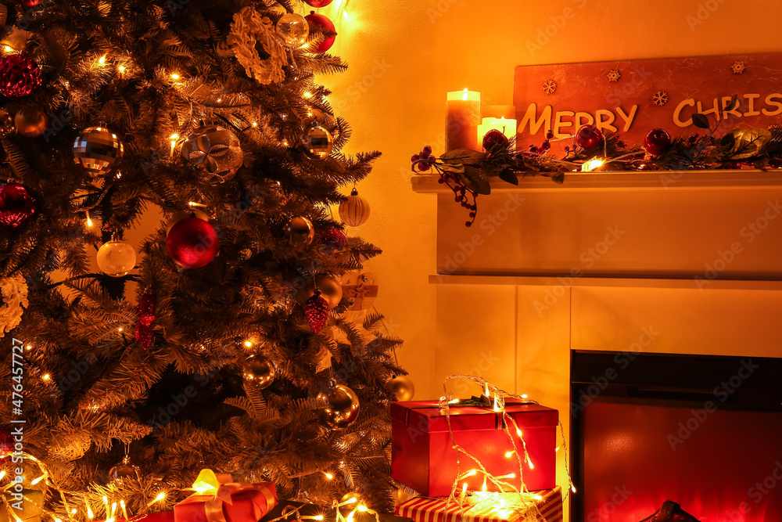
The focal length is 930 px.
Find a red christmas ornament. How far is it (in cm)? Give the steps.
Pixel: (145, 319)
Edge pixels: (142, 347), (148, 292)
Size in the image = sqrt((148 - 142)**2 + (347 - 292)**2) = 55 px
True size ~ 8.4 cm
Depth = focal length * true size / size in the image = 930 * 8.4 / 55 = 142.0 cm
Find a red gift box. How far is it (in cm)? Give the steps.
Pixel: (477, 438)
Edge pixels: (392, 446), (555, 444)
Size in the image = sqrt((555 - 392)**2 + (446 - 444)**2) = 163 px
True size ~ 28.6 cm
Depth = focal length * true size / size in the image = 930 * 28.6 / 163 = 163.2 cm
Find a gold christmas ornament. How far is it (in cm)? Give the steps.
Pixel: (255, 40)
Edge pixels: (239, 11), (275, 81)
Size in the image = sqrt((275 - 239)**2 + (81 - 11)**2) = 79 px
True size ~ 12.5 cm
Depth = focal length * true size / size in the image = 930 * 12.5 / 79 = 147.2 cm
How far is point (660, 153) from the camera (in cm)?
168.0
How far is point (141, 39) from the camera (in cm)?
142.8
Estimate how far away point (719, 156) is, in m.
1.66
